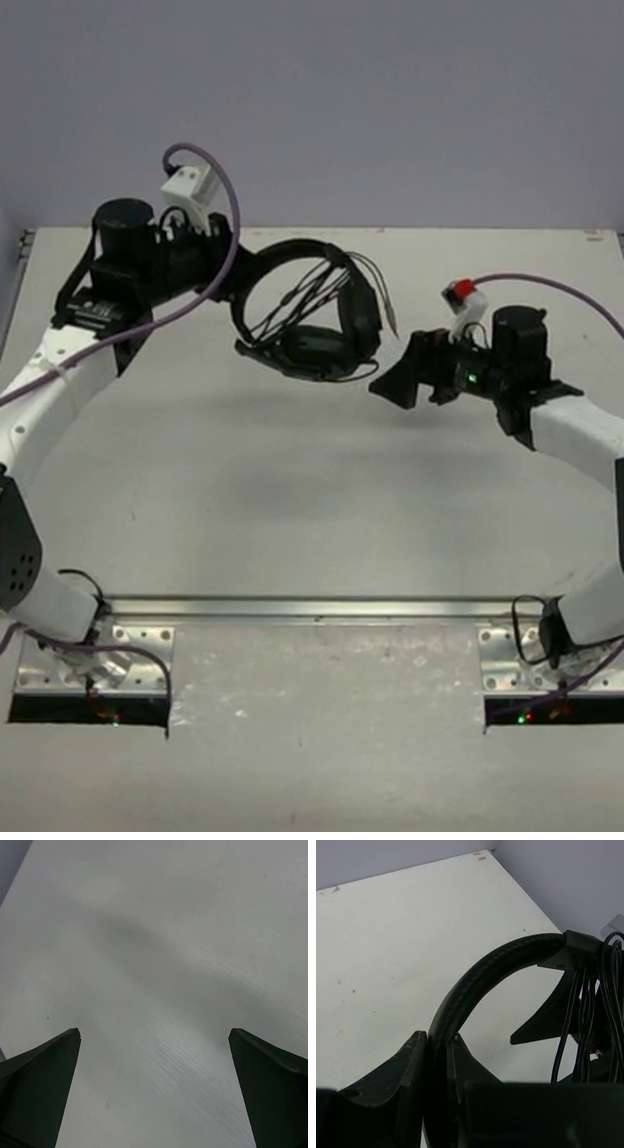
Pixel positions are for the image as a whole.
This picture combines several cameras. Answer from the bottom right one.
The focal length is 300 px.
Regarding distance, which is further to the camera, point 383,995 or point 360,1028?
point 383,995

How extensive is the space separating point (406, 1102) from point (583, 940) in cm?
12.5

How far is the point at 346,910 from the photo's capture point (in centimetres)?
52.2

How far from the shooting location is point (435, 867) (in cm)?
68.1

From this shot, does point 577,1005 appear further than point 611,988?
Yes

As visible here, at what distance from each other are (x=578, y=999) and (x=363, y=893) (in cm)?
50.1

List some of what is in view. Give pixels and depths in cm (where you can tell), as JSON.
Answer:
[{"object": "thin arched headband", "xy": [485, 976], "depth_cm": 13.7}, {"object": "thin dark cable", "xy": [592, 1010]}]

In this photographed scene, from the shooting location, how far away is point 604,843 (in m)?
0.672

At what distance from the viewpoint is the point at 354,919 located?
51.8 centimetres

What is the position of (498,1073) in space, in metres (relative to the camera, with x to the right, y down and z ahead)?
(0.047, 0.134, 0.495)

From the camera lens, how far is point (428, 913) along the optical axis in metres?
0.603

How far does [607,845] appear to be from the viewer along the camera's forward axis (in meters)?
0.669

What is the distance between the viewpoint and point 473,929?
2.083 ft

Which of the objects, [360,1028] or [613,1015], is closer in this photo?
[613,1015]

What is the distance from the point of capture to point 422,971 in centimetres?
52.8

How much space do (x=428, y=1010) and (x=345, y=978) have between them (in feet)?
0.467

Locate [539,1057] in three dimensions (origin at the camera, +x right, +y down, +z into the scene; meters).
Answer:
(0.128, 0.116, 0.548)

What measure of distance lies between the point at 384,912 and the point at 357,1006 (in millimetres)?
207
